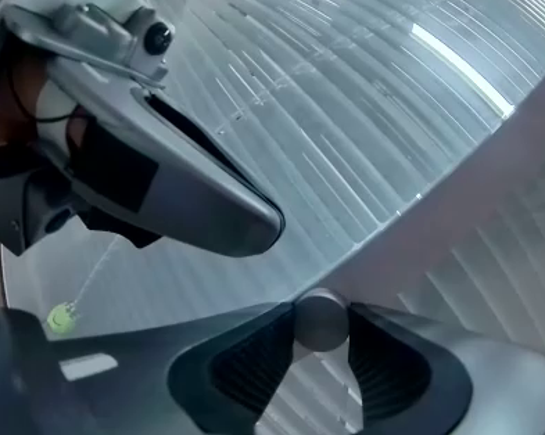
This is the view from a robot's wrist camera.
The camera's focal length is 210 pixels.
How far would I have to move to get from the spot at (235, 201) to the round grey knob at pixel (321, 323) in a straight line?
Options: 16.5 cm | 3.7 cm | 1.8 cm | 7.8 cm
7.8 cm
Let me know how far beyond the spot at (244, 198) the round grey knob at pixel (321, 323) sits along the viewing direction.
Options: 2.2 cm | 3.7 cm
2.2 cm
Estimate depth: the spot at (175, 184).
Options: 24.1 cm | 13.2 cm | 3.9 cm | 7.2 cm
7.2 cm
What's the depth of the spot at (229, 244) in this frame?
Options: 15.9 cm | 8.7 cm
8.7 cm
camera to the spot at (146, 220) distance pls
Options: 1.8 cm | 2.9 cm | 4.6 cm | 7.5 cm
7.5 cm
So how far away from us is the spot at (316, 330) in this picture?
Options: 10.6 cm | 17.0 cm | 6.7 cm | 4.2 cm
10.6 cm
